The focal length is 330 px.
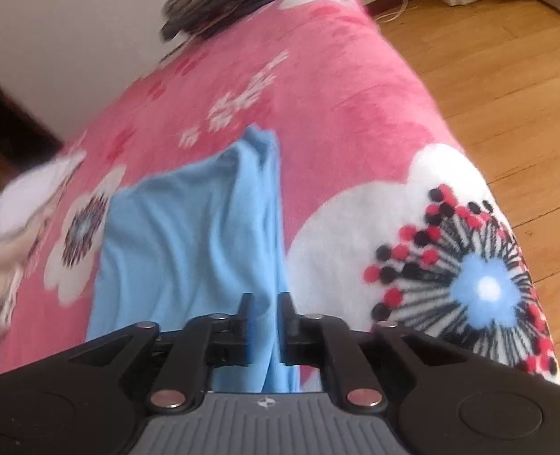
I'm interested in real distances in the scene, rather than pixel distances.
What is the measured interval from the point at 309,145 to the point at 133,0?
1.62 meters

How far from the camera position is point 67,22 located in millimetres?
1273

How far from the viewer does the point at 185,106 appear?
0.48 m

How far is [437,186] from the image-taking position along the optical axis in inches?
7.70

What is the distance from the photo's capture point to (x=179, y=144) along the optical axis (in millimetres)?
411

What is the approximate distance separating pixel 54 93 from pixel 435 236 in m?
2.22

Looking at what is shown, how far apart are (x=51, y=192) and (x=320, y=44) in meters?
0.66

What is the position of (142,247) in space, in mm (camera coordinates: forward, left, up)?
(301, 130, -20)

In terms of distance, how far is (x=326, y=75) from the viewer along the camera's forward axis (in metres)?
0.31

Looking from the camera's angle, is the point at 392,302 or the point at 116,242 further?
the point at 116,242

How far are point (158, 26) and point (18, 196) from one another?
49.02 inches

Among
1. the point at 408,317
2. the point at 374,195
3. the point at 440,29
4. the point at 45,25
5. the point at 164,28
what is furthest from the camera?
the point at 45,25

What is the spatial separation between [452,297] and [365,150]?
0.12 metres

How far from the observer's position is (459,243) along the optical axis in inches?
6.75

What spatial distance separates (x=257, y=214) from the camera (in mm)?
238

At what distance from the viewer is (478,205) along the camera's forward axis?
7.37 inches

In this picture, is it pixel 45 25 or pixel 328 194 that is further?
pixel 45 25

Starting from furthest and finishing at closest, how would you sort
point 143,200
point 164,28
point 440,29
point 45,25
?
point 45,25 → point 440,29 → point 164,28 → point 143,200

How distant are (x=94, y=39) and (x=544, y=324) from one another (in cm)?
199.3

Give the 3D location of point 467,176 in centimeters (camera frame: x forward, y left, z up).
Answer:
(20.3, -12.9, 3.4)

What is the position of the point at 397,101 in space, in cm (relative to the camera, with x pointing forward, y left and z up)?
(25.3, -9.8, 10.3)

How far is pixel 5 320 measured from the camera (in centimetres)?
48.0
